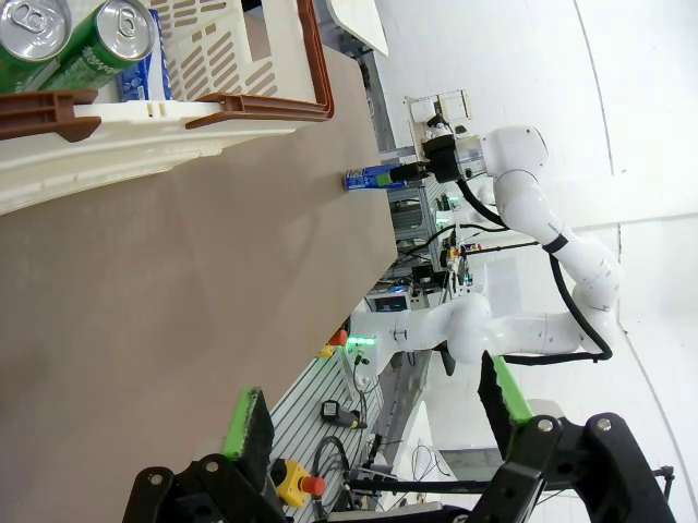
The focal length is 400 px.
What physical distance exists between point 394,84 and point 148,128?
15.649ft

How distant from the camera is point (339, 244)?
80.9 cm

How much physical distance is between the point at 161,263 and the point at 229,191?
154mm

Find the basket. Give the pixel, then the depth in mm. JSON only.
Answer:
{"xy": [165, 121], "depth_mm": 162}

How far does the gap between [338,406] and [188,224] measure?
676 millimetres

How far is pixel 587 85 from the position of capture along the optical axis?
138.40 inches

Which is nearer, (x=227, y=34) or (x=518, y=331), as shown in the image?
(x=227, y=34)

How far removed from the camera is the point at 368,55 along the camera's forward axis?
4.317m

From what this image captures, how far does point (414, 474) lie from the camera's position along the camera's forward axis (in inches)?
48.24

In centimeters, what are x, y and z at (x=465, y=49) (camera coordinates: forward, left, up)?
(389.9, -131.2, 248.4)

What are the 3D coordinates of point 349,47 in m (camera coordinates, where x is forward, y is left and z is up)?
(3.640, 0.001, 2.268)

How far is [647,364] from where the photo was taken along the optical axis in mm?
3341

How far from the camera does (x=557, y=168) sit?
157.19 inches

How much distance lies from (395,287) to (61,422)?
2981 mm

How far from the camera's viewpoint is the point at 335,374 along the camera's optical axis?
3.351 feet

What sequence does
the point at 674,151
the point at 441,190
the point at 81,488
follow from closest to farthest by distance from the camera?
the point at 81,488, the point at 441,190, the point at 674,151

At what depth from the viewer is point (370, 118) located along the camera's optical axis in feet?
3.540

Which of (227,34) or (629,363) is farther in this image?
(629,363)
